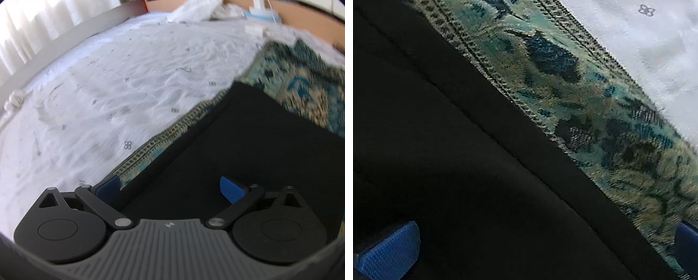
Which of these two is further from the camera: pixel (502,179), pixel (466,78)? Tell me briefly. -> Pixel (466,78), by depth.
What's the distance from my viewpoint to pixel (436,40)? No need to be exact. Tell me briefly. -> Roughly 0.16m.
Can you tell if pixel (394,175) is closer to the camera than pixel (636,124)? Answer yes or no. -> Yes.
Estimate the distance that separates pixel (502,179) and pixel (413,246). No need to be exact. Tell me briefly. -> Looks like 0.04m.
